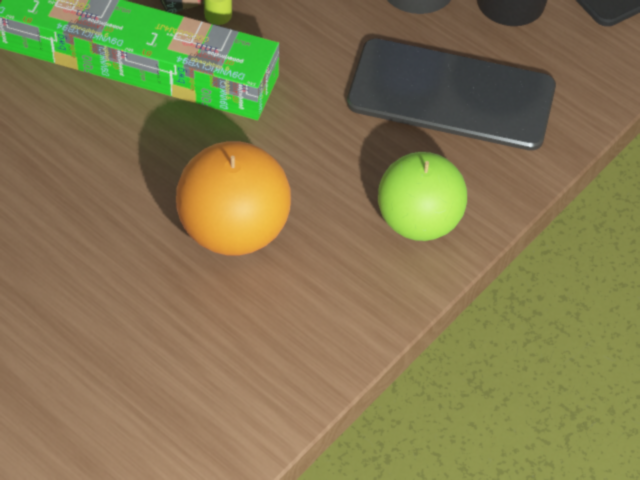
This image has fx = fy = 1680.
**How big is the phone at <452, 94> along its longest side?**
Roughly 0.15 metres.

